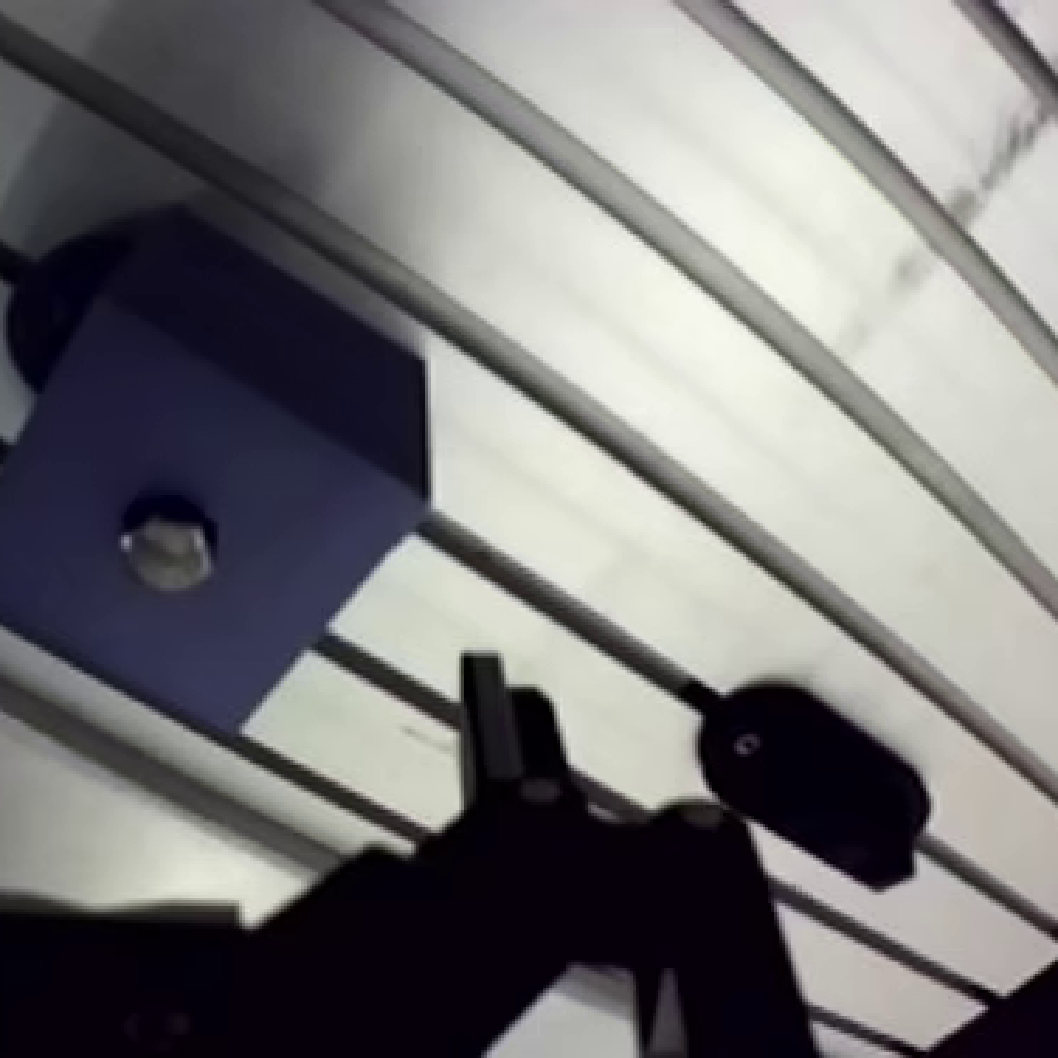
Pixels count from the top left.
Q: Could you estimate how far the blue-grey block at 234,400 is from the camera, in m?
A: 0.197m
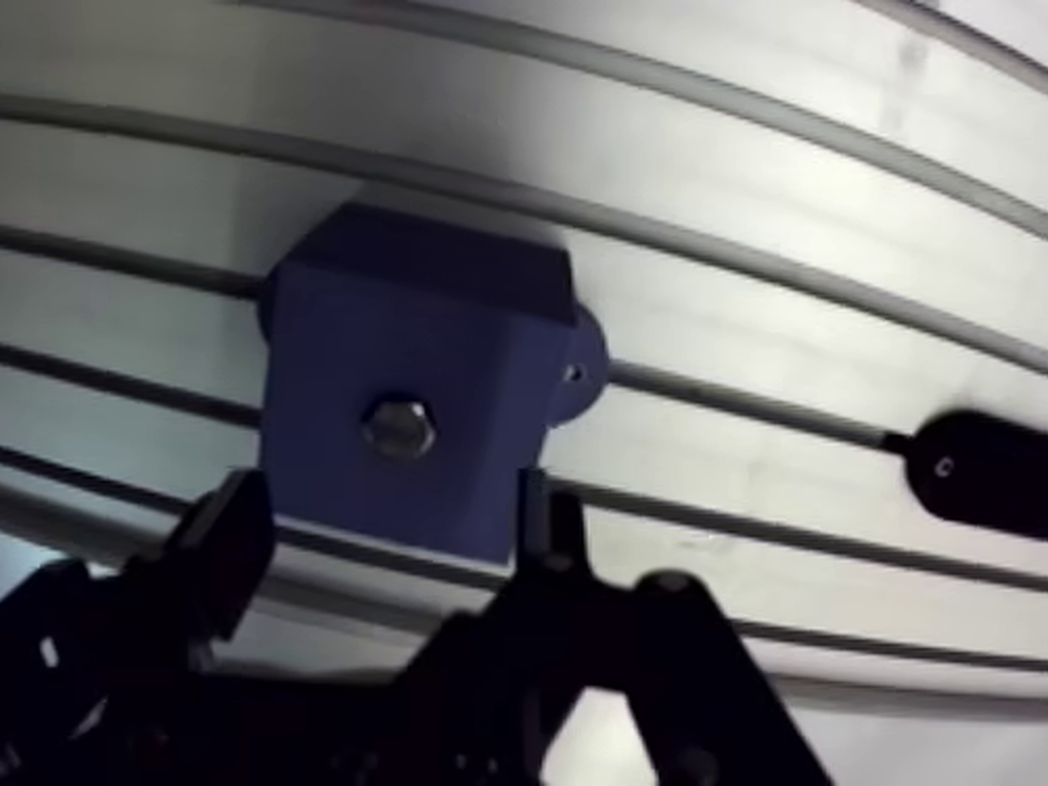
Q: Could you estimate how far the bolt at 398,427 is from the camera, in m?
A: 0.202m
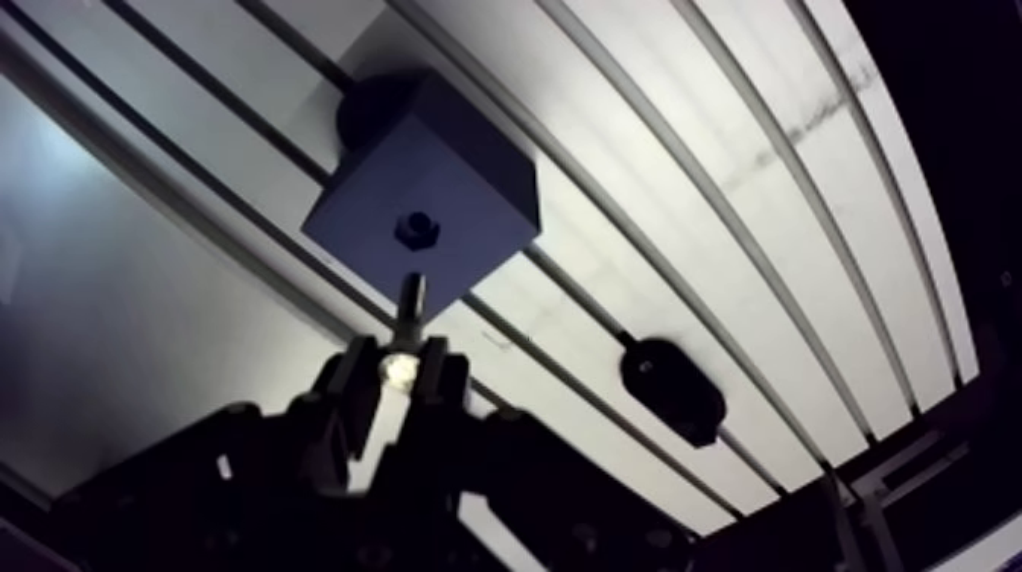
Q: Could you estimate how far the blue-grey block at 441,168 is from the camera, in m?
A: 0.225m
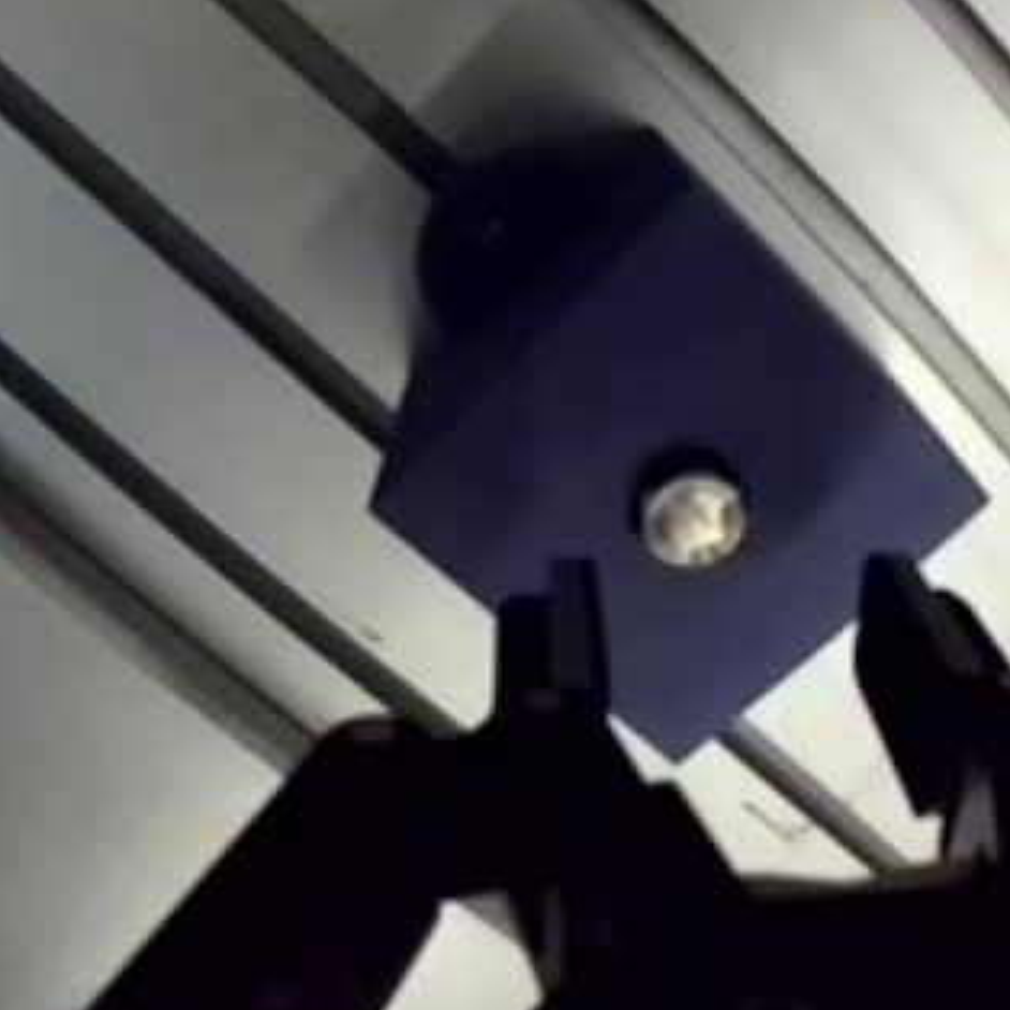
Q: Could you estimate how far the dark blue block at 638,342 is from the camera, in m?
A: 0.190m
